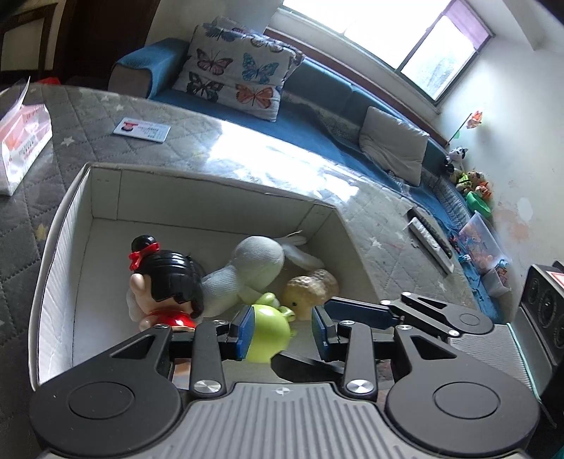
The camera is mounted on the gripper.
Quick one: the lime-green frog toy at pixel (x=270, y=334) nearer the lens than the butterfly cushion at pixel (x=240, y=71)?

yes

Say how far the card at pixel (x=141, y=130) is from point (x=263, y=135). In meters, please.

It's about 0.244 m.

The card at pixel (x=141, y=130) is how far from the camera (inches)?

The camera is 13.1 in from the card at pixel (x=141, y=130).

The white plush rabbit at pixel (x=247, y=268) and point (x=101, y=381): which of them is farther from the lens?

The white plush rabbit at pixel (x=247, y=268).

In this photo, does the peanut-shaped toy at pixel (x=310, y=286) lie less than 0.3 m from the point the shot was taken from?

yes

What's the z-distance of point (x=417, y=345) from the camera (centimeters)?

About 8.4 cm from the camera.

